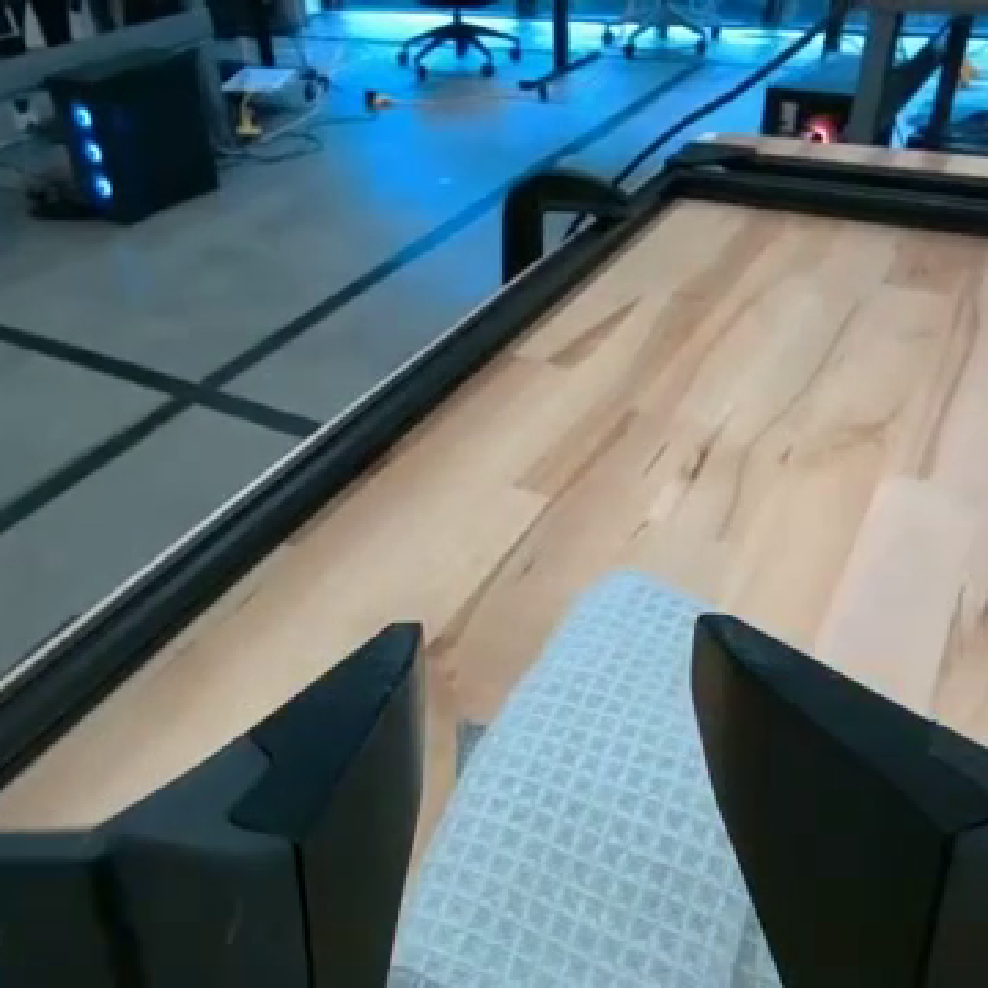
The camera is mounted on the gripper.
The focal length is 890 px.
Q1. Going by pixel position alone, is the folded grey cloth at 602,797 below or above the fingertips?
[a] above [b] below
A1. [b] below

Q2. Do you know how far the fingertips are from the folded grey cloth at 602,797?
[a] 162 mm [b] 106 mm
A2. [a] 162 mm

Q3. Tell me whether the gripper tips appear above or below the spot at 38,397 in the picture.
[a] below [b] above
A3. [a] below

